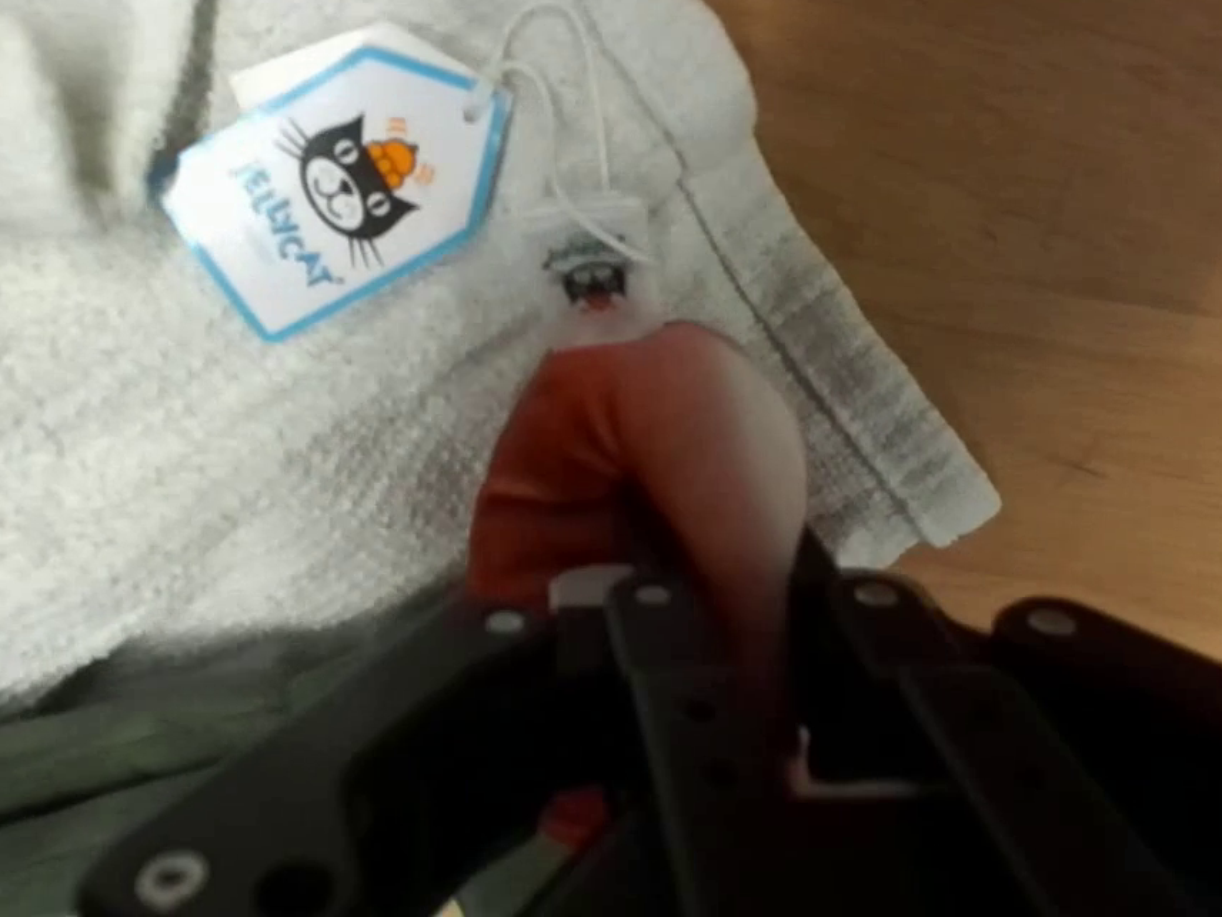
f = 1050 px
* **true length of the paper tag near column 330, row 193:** 47 mm
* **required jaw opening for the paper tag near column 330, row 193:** 33 mm
